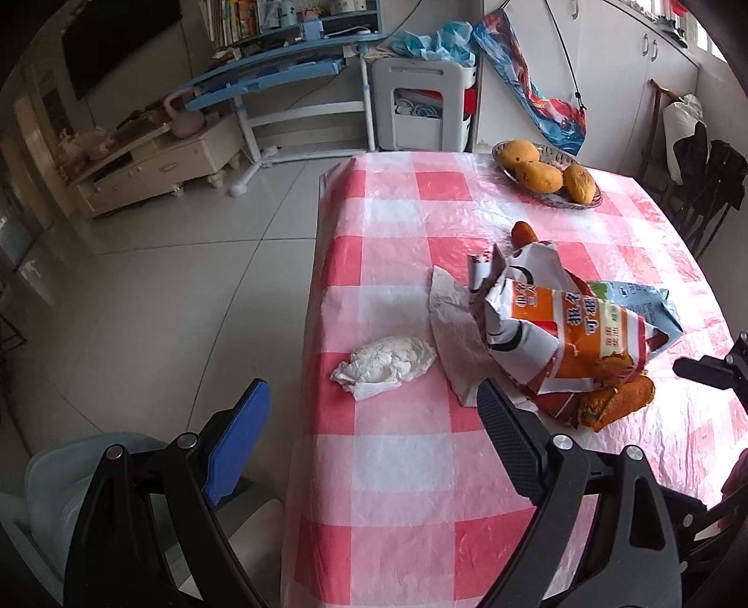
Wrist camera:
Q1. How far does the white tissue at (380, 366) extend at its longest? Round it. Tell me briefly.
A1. I make the white tissue at (380, 366) about 0.06 m.

